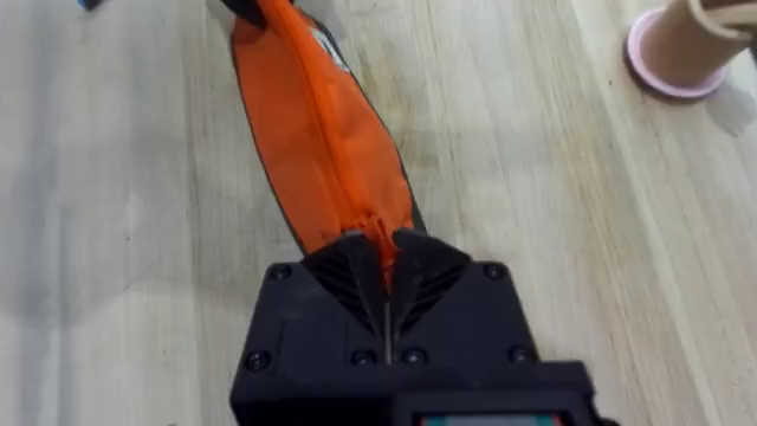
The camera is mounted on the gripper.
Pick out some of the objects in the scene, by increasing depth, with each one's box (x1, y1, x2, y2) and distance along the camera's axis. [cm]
1. brown cup: [641, 0, 752, 88], 30.1 cm
2. pink round coaster: [626, 8, 727, 99], 34.0 cm

